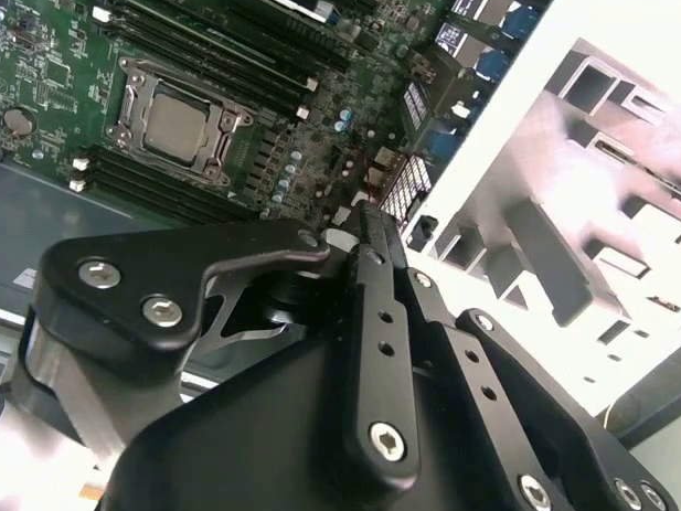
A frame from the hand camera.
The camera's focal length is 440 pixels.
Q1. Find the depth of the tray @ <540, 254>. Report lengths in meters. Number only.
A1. 0.328

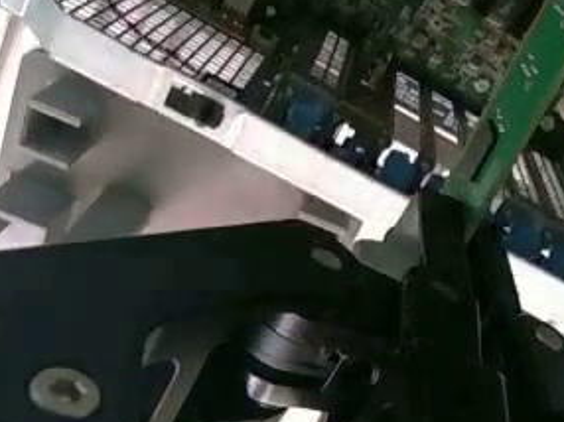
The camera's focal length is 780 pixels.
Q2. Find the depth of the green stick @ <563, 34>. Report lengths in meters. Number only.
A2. 0.154

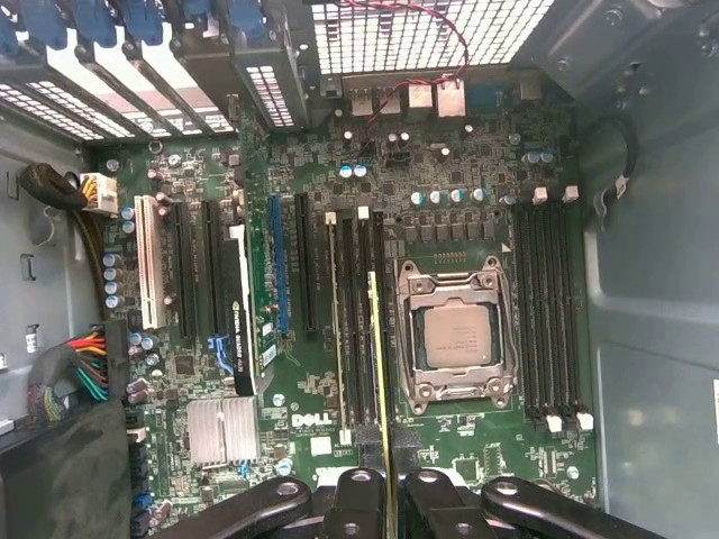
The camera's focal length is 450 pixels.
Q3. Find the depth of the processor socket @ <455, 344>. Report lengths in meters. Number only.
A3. 0.292

